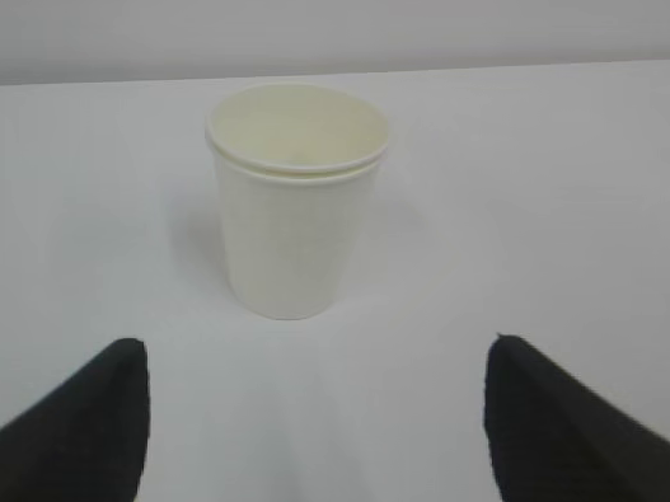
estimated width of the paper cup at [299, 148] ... 62 millimeters
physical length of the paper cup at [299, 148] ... 102 millimeters
